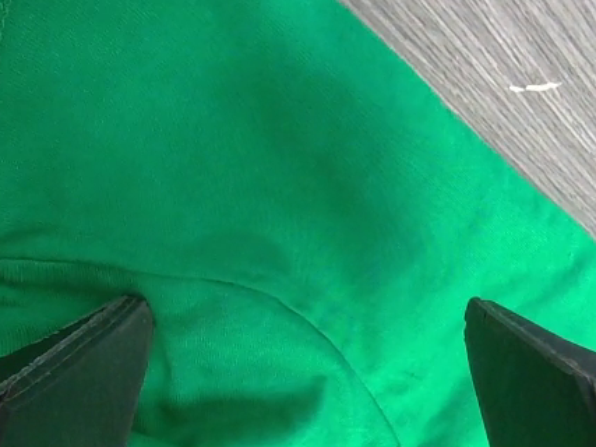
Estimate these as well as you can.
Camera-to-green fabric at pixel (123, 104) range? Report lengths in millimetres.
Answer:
130 mm.
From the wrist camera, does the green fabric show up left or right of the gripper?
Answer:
Left.
